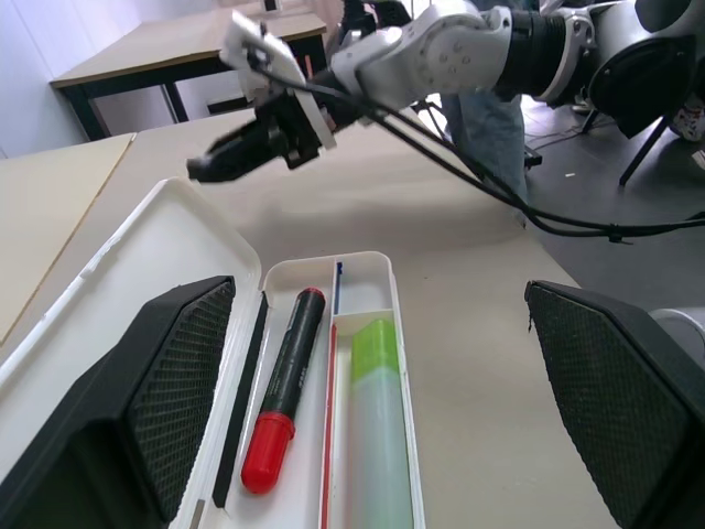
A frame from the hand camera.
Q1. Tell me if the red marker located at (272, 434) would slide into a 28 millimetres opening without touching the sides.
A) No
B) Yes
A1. B

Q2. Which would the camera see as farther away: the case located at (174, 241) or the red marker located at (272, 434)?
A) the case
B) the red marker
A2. A

